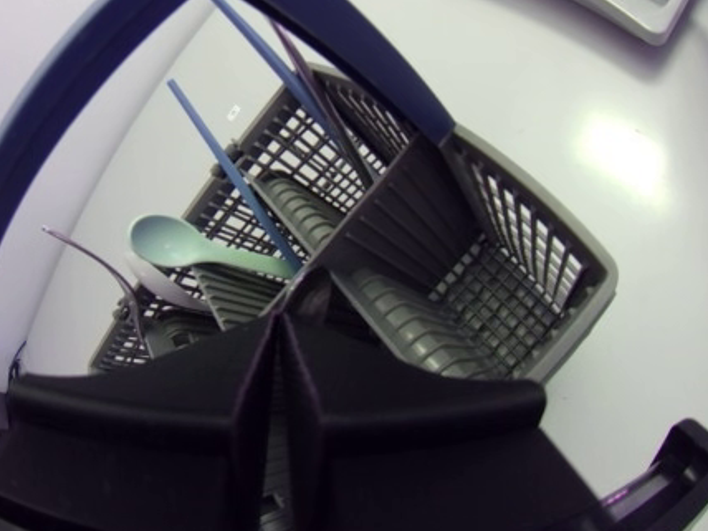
Input: Which is nearer in depth, the pale mint-green plastic spoon at 171,242 or the spot at 9,60?
Options: the pale mint-green plastic spoon at 171,242 | the spot at 9,60
Output: the pale mint-green plastic spoon at 171,242
Input: Tell me how far into the scene the spot at 505,138 sits, measured from the camera.
Options: 21.7 cm | 12.8 cm
Output: 21.7 cm
Input: Does the camera see the spot at 128,105 at a greater distance than the spot at 424,17?
Options: Yes | No
Output: Yes
Input: Can you tell if the spot at 553,0 is closer to the camera than the spot at 422,141?
Options: Yes | No
Output: No
